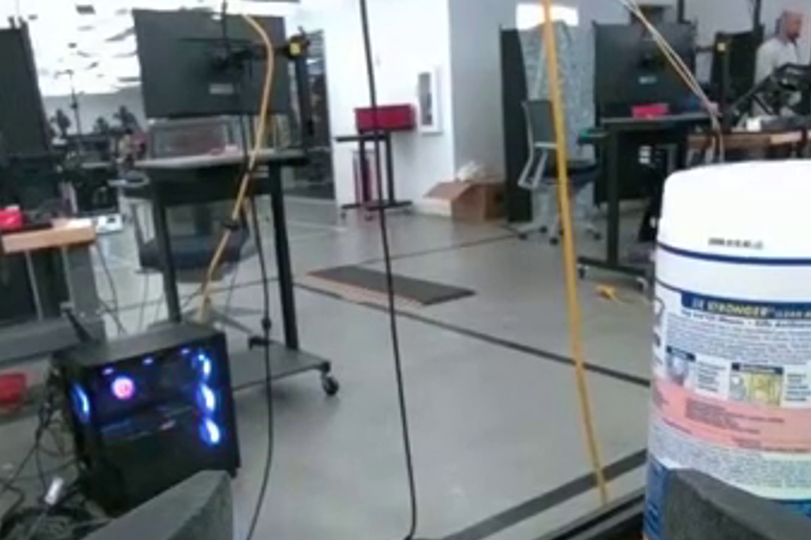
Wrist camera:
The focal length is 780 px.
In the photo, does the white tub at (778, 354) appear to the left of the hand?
nope
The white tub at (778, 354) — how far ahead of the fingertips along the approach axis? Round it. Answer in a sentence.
Moving straight along its axis, the tool tip reaches the level of the white tub at (778, 354) after 0.20m.
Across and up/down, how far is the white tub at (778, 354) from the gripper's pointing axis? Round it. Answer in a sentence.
The in-plane displacement from the gripper axis to the white tub at (778, 354) amounts to 0.15m to the right and 0.05m down.
